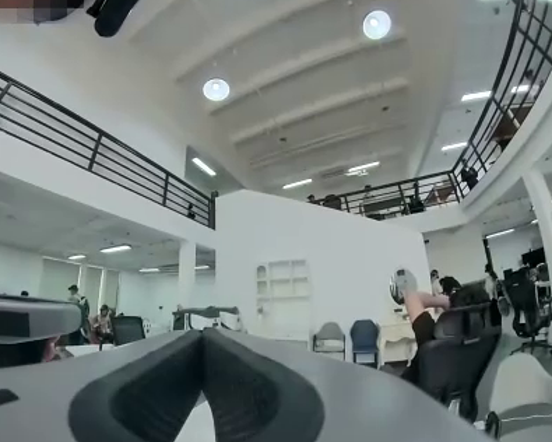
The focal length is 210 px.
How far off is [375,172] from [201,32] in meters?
5.58

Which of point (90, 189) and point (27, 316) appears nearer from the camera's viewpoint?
point (27, 316)

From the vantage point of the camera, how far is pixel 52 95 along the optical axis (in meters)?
1.50

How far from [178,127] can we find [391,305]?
499.9 cm

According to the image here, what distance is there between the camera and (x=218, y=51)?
3347mm

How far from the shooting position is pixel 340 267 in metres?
3.56

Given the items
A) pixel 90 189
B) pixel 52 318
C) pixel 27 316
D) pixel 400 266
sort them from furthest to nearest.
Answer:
pixel 400 266, pixel 90 189, pixel 52 318, pixel 27 316

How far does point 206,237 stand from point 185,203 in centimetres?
79.9

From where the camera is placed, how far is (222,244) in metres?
4.14

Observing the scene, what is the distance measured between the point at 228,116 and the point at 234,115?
0.15 m

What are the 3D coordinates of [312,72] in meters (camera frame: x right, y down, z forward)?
(0.909, -3.011, 3.986)

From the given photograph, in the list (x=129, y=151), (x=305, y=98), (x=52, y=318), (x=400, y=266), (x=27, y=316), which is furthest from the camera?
(x=305, y=98)

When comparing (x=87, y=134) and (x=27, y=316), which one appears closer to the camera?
(x=27, y=316)

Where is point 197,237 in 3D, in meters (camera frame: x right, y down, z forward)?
(-1.448, 0.306, 3.749)

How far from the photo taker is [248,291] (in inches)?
145.22

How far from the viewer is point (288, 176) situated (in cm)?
675.5

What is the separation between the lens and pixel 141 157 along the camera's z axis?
286.7 centimetres

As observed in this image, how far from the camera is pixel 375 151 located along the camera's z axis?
19.463 ft

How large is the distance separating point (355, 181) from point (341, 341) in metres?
4.71

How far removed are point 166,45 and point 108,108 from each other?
1919 millimetres

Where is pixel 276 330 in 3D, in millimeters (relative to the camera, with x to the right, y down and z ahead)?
(75, 1813, 3349)

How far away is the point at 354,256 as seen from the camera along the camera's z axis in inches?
140.47

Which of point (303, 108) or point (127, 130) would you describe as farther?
point (303, 108)
